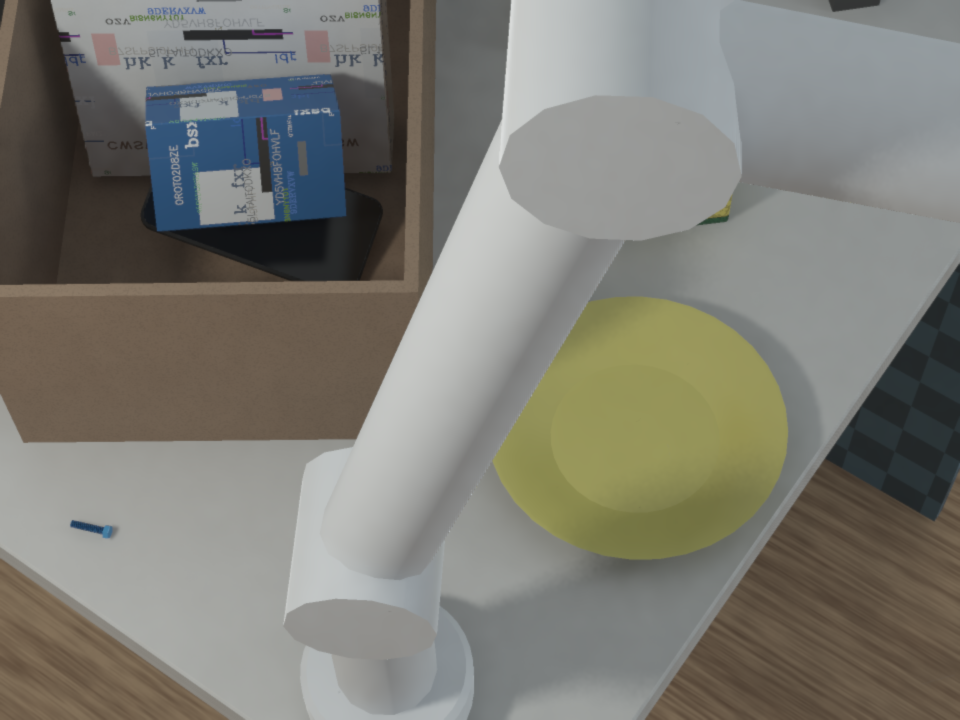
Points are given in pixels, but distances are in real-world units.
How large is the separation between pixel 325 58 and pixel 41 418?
0.292m

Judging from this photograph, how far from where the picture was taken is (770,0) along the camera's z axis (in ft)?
4.499

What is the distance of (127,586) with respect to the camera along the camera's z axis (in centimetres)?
113.7

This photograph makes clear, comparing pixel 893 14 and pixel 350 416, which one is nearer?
pixel 350 416

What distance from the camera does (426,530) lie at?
33.42 inches

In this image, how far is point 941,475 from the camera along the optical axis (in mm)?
2098

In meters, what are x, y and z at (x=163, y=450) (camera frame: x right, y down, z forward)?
(-0.201, 0.058, 1.185)

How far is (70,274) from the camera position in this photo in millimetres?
1253

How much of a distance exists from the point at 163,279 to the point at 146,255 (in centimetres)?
2.4

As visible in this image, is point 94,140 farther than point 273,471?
Yes

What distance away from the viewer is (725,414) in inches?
46.62

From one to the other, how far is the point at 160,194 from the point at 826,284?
441 millimetres

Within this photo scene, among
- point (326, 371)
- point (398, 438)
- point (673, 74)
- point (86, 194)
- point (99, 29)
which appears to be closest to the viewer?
point (673, 74)

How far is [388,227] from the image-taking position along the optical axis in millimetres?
1268

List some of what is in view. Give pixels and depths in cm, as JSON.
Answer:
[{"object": "box", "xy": [245, 152], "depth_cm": 114.7}, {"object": "plate", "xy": [647, 432], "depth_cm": 118.1}]

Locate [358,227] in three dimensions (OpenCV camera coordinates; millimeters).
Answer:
(-81, -88, 1242)

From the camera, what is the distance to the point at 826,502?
2198 mm

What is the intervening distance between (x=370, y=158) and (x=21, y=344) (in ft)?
0.966
